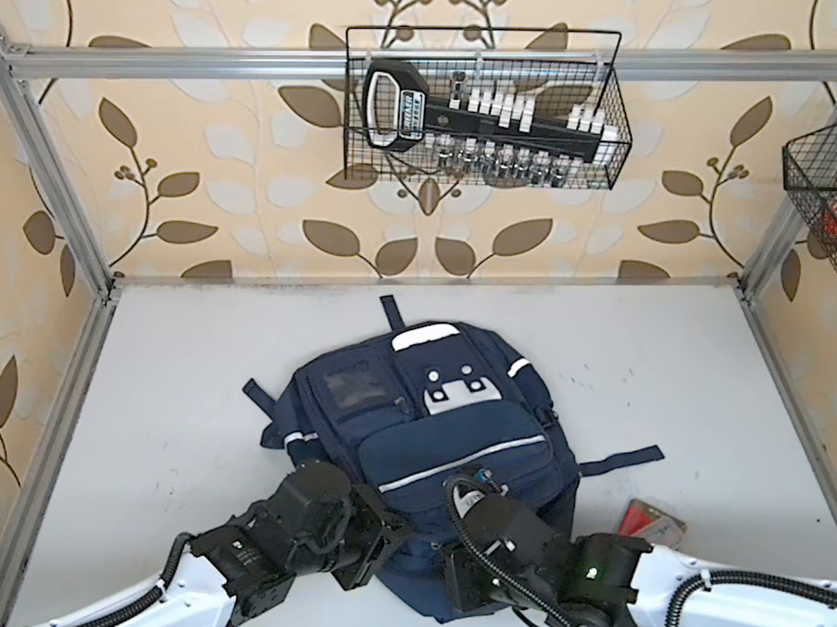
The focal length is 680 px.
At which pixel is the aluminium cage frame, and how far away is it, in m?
(20, 64), 0.933 m
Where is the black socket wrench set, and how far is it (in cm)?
(481, 133), 87.3 cm
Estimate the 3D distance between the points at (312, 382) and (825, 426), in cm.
80.9
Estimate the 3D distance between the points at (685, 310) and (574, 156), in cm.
45.8
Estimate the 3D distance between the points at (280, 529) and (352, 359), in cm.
45.8
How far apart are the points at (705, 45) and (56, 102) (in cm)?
92.5
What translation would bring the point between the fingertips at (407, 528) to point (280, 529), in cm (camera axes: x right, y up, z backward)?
-12.5, 4.6, 18.0
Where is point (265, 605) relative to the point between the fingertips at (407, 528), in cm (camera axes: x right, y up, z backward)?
-13.5, -1.7, 20.1
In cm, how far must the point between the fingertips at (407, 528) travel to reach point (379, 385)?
26.6
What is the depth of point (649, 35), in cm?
92.4
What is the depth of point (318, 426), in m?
0.96
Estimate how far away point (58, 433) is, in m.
1.08
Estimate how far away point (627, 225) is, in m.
1.18
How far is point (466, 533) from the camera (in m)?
0.61
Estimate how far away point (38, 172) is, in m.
1.06
